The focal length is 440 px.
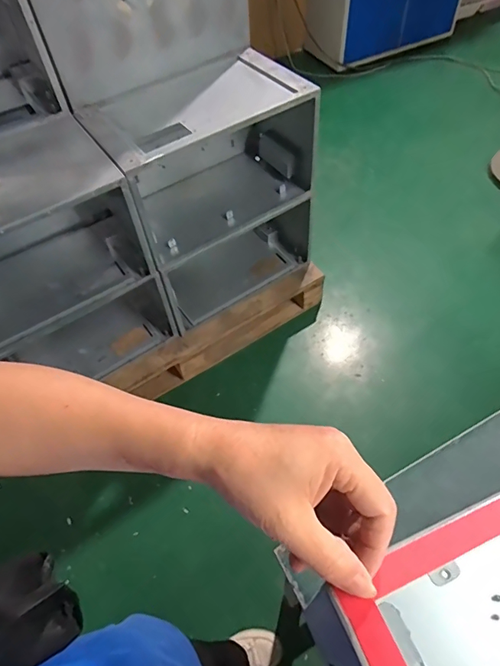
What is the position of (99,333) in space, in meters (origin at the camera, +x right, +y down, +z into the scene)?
(-0.516, 0.001, 1.517)

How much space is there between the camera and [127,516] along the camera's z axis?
1.25 metres

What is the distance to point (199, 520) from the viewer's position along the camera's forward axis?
1.23 meters

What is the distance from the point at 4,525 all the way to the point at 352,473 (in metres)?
1.43

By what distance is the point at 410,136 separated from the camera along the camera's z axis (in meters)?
2.23

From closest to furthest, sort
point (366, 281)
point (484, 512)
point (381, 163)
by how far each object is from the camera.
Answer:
point (484, 512) → point (366, 281) → point (381, 163)

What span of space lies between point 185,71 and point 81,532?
1.29m

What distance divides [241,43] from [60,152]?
0.60 metres

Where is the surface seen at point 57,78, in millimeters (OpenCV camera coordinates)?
(-457, -606, 1050)

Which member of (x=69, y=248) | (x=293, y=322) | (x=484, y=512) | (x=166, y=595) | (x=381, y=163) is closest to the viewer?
(x=484, y=512)

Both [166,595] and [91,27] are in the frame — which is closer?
[91,27]

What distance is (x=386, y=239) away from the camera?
1.91 meters

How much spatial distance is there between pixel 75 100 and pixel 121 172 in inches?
12.55

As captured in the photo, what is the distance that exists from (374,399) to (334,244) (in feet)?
2.43

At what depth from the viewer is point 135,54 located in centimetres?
109.7

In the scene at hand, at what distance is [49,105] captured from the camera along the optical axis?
1.08 meters

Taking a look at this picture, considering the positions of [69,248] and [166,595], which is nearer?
[166,595]

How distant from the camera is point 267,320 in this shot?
61.59 inches

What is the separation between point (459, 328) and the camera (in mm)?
1627

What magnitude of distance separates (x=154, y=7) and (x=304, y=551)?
125.8 centimetres

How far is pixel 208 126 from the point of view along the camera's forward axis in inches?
41.76

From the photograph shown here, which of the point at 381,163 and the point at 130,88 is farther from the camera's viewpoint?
the point at 381,163

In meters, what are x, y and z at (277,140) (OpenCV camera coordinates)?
(0.081, -0.577, 1.326)
